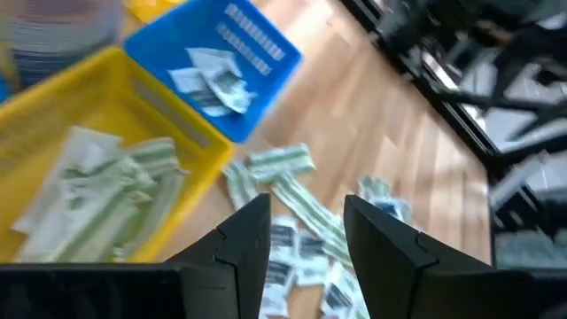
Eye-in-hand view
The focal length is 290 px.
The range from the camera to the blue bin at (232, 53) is 328 mm.
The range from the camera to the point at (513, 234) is 746 mm.
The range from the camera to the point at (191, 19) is 275 mm.
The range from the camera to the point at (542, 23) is 262 mm.
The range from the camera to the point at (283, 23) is 416 mm.
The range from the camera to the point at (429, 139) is 547 mm.
